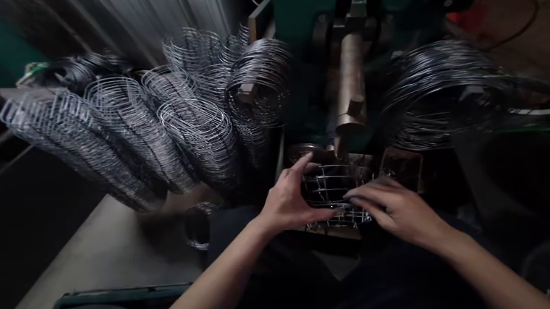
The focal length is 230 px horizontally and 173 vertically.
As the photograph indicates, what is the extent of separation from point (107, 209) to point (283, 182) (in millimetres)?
1179

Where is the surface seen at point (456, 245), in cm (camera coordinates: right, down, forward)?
(20.9, 13.8, 26.4)

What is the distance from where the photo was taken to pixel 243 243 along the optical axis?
1.085ft

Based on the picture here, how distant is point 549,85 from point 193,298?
1.239m

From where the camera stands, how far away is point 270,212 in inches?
13.80

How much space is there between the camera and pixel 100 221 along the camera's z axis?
113.5 centimetres

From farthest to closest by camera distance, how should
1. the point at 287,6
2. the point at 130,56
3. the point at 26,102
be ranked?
1. the point at 130,56
2. the point at 26,102
3. the point at 287,6

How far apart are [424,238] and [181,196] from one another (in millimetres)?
1097

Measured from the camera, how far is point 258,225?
34.5 centimetres

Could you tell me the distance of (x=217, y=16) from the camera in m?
1.058

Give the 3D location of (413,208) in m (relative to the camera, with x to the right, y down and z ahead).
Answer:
(0.169, 0.086, 0.276)

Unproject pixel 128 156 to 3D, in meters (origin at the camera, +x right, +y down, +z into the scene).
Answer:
(-0.532, 0.008, 0.848)

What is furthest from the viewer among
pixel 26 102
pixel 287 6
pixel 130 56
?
pixel 130 56

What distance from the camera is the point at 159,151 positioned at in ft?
2.676

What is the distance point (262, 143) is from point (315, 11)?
592 millimetres

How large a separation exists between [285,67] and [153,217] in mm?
1077

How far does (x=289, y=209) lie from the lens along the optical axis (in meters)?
0.341

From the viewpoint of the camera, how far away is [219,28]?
112.3cm

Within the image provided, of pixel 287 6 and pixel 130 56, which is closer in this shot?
pixel 287 6

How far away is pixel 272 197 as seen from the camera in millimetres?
361

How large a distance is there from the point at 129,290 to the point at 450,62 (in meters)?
1.021
